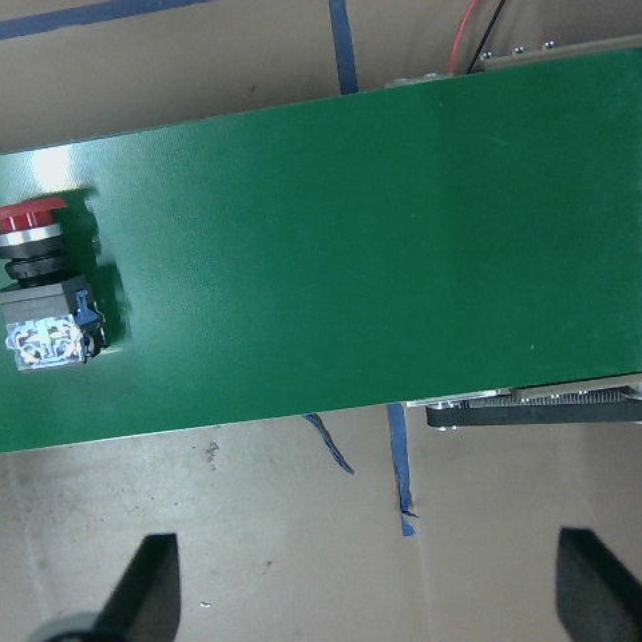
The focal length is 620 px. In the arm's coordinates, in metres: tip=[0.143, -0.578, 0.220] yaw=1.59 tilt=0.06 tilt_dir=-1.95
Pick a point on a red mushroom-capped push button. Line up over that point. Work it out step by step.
Red mushroom-capped push button: at (28, 214)
Spot straight below the gripper: (360, 408)
Error right in the image ≈ -0.155 m
Error up in the image ≈ 0.099 m
Image right, in the arm's axes = (cos(yaw), sin(yaw)) = (cos(1.59), sin(1.59)) = (-0.019, 1.000)
Image up, in the arm's axes = (-sin(yaw), cos(yaw)) = (-1.000, -0.019)
Move = error right * image right + error up * image up = -0.155 * (-0.019, 1.000) + 0.099 * (-1.000, -0.019) = (-0.096, -0.157) m
Target = tip + move = (0.143, -0.578) + (-0.096, -0.157) = (0.047, -0.735) m
Distance to move = sqrt((-0.096)^2 + (-0.157)^2) = 0.184 m
Lined up to begin with (within 0.02 m)? 0.184 >= 0.02, so no
